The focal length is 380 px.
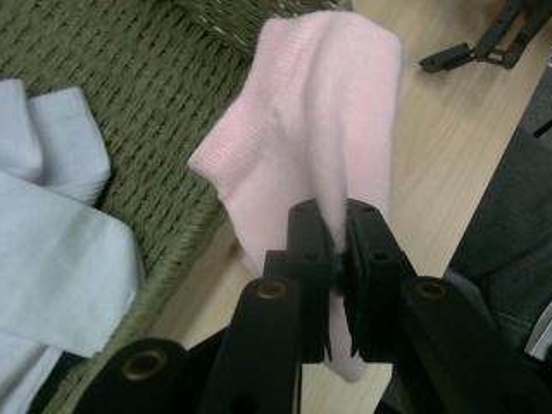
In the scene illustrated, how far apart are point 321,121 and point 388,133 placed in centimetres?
3.3

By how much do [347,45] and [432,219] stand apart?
0.226 metres

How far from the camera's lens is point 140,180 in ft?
0.878

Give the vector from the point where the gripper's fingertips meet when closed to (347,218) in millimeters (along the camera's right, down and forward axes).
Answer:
(5, -4, -6)

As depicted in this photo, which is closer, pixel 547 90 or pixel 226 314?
pixel 226 314

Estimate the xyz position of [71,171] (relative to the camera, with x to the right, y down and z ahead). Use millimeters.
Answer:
(-135, -23, 254)

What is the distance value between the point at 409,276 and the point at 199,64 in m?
0.254

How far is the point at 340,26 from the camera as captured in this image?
123mm

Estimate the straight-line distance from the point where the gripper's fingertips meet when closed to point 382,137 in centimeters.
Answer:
4.3

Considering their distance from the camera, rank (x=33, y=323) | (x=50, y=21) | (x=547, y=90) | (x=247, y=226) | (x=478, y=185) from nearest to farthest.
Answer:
(x=247, y=226) < (x=33, y=323) < (x=50, y=21) < (x=478, y=185) < (x=547, y=90)

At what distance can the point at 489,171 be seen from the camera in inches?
12.76

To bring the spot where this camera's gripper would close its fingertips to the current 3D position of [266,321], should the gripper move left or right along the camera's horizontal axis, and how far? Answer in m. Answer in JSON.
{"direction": "left", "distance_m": 0.017}

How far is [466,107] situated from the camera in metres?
0.328

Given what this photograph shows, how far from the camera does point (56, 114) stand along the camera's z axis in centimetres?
25.5

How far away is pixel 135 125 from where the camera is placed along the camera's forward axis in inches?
10.67

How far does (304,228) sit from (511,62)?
0.910ft

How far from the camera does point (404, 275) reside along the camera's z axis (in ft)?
0.254

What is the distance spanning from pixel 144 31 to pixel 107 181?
0.115 metres

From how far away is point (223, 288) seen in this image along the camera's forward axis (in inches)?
10.79

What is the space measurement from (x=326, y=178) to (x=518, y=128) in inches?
16.41

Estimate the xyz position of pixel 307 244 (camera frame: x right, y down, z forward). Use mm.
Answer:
(8, 9, 87)

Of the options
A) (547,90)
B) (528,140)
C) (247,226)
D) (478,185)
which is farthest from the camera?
(547,90)

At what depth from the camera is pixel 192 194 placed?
0.272m

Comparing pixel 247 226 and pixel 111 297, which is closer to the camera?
pixel 247 226

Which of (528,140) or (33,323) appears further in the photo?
(528,140)

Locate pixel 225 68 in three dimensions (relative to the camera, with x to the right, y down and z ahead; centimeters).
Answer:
(-3.8, -10.6, 28.7)

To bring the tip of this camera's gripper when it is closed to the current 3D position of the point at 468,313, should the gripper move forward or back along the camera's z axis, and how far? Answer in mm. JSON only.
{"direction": "back", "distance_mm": 51}
